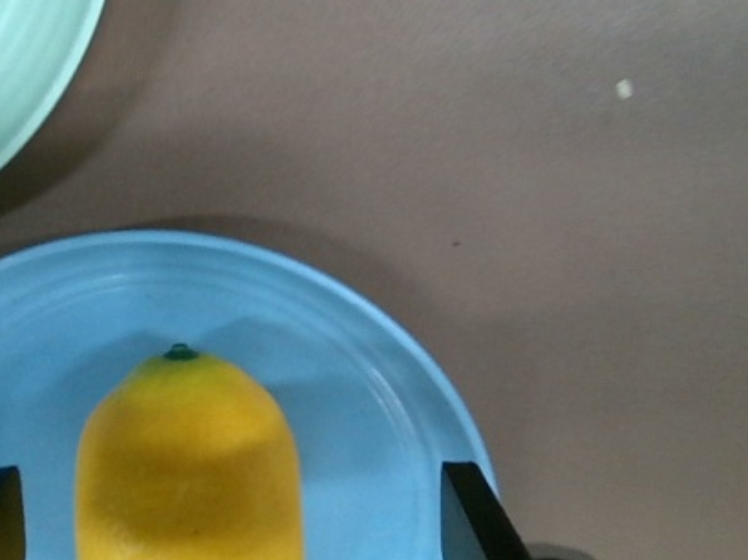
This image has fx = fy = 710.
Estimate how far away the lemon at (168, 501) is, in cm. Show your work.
Physical size ~ 5.7 cm
Opposite edges: (77, 501), (302, 501)
Size in pixels = 302 - 77 = 225 px
Distance from the camera = focal length * physical size / size in pixels = 710 * 5.7 / 225 = 18.0 cm
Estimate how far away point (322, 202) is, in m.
0.212
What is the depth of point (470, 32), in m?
0.201
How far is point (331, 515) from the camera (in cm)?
22.1
